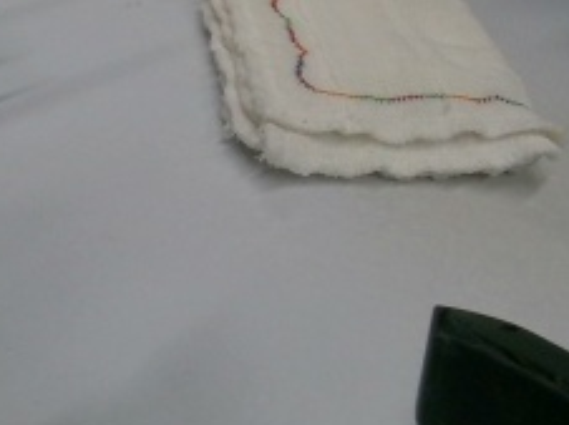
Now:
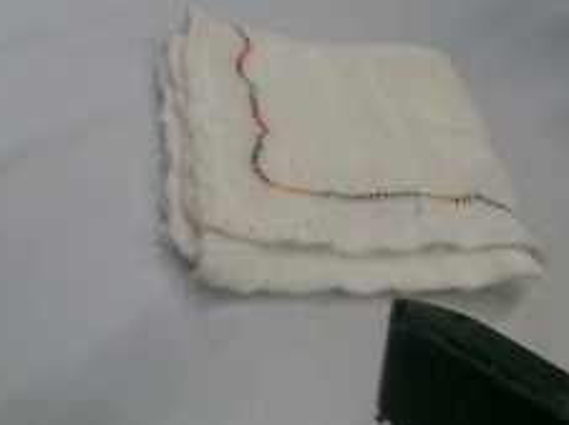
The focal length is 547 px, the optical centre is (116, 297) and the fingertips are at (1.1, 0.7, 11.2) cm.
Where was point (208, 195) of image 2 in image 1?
[265, 95]
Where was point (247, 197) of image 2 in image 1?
[297, 100]
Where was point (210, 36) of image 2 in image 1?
out of view
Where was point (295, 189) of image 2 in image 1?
[337, 94]
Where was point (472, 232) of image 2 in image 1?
[494, 123]
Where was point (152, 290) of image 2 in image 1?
[220, 178]
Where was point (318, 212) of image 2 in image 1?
[359, 110]
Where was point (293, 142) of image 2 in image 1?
[330, 59]
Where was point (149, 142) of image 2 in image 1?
[202, 68]
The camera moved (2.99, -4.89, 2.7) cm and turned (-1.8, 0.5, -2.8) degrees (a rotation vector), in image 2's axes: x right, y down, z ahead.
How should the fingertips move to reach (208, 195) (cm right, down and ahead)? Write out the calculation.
In image 1: (265, 95)
Lens distortion: small
Corrected for the turn = (265, 95) rotated by (1.8, -0.5, 2.8) degrees = (272, 83)
Shift in y = 83 - 195 = -112 px
Pixels from centre = 83 - 297 = -214 px
Depth = (focal length * move down - pixels from centre * move ahead) / shift = (547 * (-4.89) - (-214) * 2.7) / (-112) = (-2674.83 - (-577.8)) / (-112) = -2097.03 / (-112) = 18.7 cm
Right of the camera = (x - centre x) * depth / focal length = (208 - 116) * 18.7 / 547 = 3.1 cm
Down from the camera = (y - centre y) * depth / focal length = (195 - 297) * 18.7 / 547 = -3.5 cm
From the fingertips = (right, down, depth) - fingertips = (3.1, -3.5, 18.7) - (1.1, 0.7, 11.2) = (2.0, -4.2, 7.5) cm
Between the fingers? no
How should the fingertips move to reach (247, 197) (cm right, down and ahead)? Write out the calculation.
In image 1: (297, 100)
Lens distortion: small
Corrected for the turn = (297, 100) rotated by (1.8, -0.5, 2.8) degrees = (304, 90)
Shift in y = 90 - 197 = -107 px
Pixels from centre = 90 - 297 = -207 px
Depth = (focal length * move down - pixels from centre * move ahead) / shift = (547 * (-4.89) - (-207) * 2.7) / (-107) = (-2674.83 - (-558.9)) / (-107) = -2115.93 / (-107) = 19.8 cm
Right of the camera = (x - centre x) * depth / focal length = (247 - 116) * 19.8 / 547 = 4.7 cm
Down from the camera = (y - centre y) * depth / focal length = (197 - 297) * 19.8 / 547 = -3.6 cm
From the fingertips = (right, down, depth) - fingertips = (4.7, -3.6, 19.8) - (1.1, 0.7, 11.2) = (3.6, -4.3, 8.6) cm
Between the fingers? no
